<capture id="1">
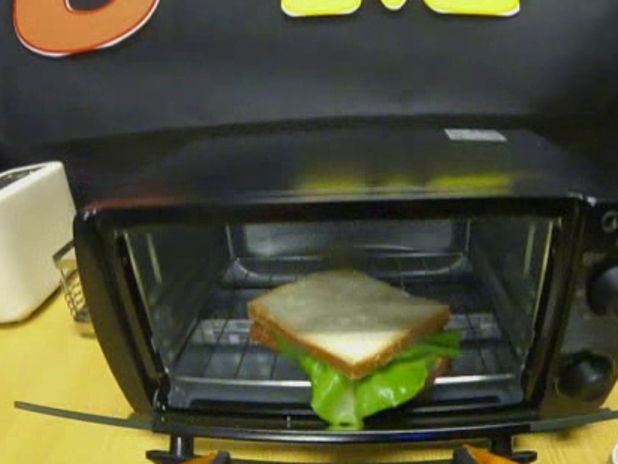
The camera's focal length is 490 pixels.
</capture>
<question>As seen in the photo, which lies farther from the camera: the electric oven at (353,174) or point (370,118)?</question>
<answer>point (370,118)</answer>
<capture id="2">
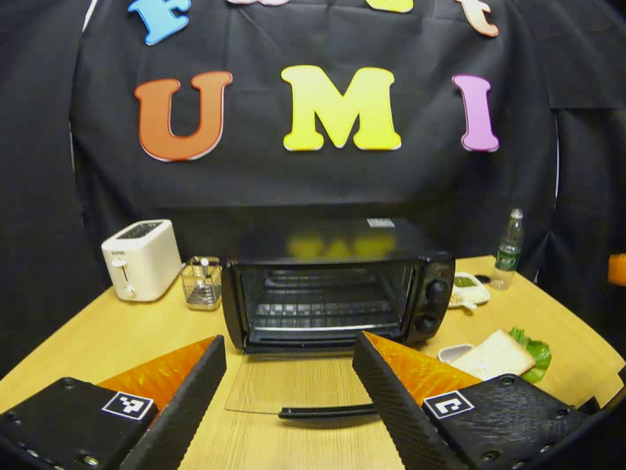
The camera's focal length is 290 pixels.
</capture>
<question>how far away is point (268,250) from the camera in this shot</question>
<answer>about 37.3 centimetres</answer>
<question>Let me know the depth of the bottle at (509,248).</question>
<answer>about 50.9 centimetres</answer>
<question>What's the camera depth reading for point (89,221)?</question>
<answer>about 67.9 centimetres</answer>
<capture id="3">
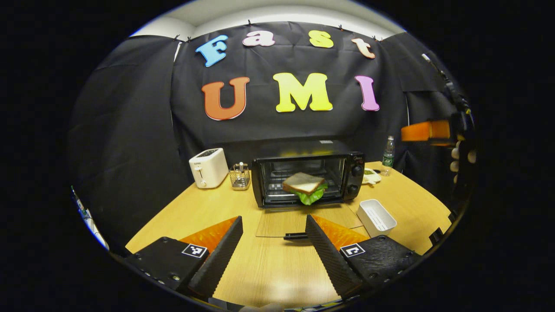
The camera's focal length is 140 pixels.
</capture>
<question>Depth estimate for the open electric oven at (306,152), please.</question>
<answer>about 37.1 centimetres</answer>
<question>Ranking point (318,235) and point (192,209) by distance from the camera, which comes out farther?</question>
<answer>point (192,209)</answer>
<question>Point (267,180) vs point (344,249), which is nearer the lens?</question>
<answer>point (344,249)</answer>
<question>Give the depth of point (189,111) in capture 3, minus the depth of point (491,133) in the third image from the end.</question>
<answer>31.1 centimetres</answer>
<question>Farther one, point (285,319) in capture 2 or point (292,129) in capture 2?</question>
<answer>point (292,129) in capture 2</answer>
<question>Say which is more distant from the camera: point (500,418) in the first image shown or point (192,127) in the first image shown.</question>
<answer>point (192,127) in the first image shown</answer>
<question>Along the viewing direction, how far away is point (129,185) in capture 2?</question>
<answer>about 66.5 centimetres</answer>
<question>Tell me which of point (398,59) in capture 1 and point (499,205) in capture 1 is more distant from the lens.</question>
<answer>point (398,59) in capture 1</answer>
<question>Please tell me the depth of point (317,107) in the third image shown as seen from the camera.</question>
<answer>about 69.5 centimetres</answer>
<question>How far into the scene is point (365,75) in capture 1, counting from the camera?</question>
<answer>about 57.6 centimetres</answer>
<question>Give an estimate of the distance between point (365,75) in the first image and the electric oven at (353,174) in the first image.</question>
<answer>about 37.6 centimetres</answer>
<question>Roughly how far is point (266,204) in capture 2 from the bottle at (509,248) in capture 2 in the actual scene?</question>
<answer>about 60.3 centimetres</answer>
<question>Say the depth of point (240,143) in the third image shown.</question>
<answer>about 73.5 centimetres</answer>
